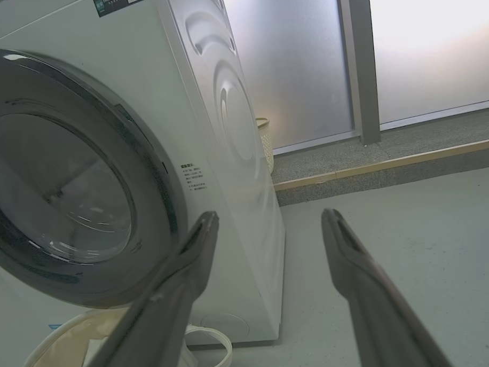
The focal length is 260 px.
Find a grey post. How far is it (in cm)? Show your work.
Location: (359, 64)
Endpoints: (347, 67), (375, 65)
Size in the image = sqrt((375 - 347)**2 + (67 - 65)**2) = 28 px
Actual size ~ 11.6 cm
Depth = focal length * actual size / size in the image = 260 * 11.6 / 28 = 107.7 cm
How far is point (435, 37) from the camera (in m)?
1.142
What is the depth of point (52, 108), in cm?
38.8
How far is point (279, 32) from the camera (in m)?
1.154
